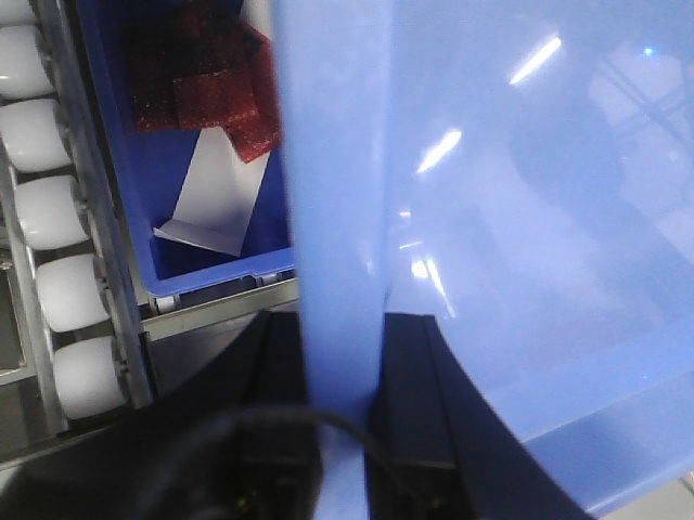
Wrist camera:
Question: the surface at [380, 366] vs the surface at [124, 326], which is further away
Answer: the surface at [124, 326]

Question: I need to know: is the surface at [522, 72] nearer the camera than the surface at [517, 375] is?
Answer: yes

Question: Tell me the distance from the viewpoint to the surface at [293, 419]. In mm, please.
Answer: 82 mm

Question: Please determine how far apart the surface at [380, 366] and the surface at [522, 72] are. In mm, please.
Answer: 117 mm

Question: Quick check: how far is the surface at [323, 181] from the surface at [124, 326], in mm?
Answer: 189 mm

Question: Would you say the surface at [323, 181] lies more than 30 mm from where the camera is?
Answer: yes

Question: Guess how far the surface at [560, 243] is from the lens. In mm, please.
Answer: 189 mm

